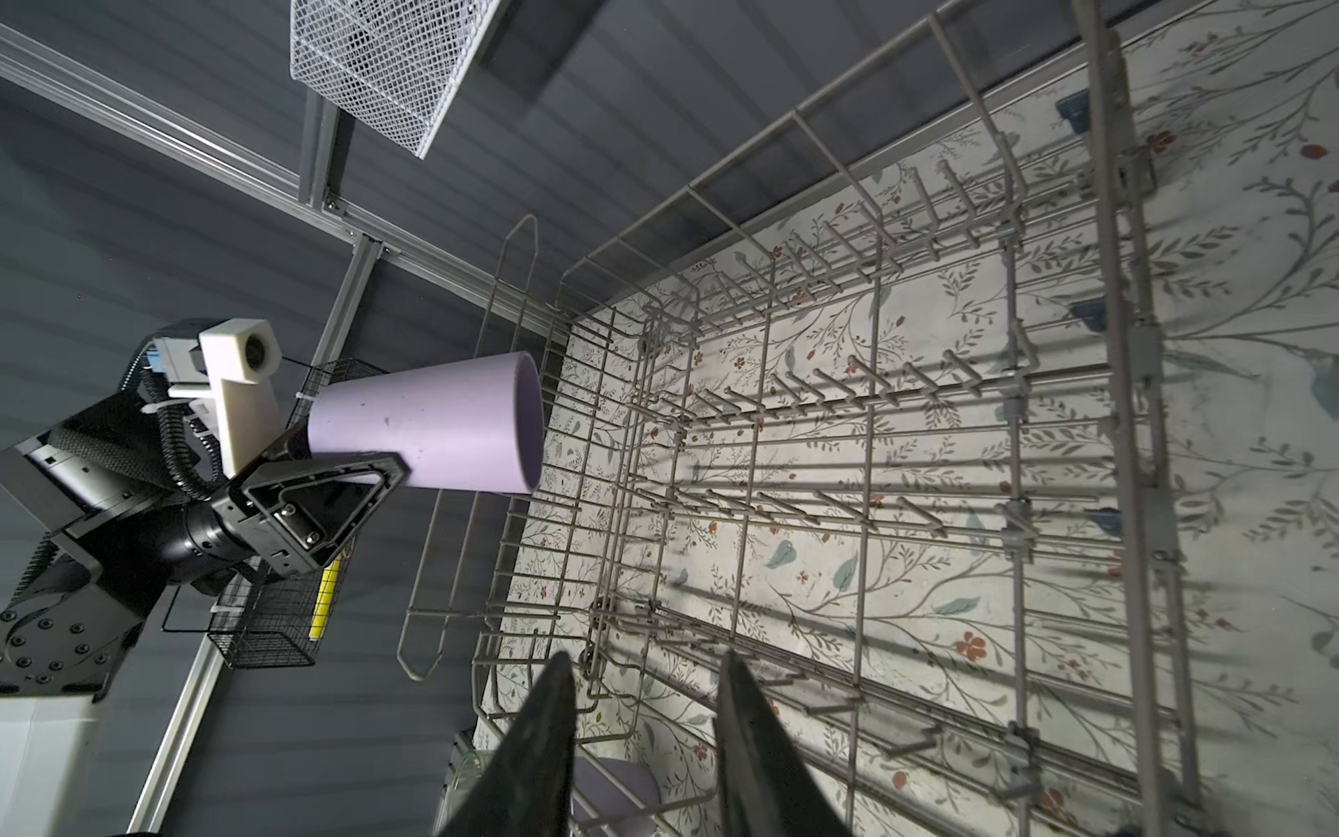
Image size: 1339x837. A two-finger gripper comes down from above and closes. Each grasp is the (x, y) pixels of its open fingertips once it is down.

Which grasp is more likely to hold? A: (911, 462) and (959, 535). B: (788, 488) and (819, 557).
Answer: B

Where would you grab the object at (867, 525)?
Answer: [[812, 499], [831, 545]]

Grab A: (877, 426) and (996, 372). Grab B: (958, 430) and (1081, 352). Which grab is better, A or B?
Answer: B

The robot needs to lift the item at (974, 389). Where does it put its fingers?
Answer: [[902, 358], [951, 429]]

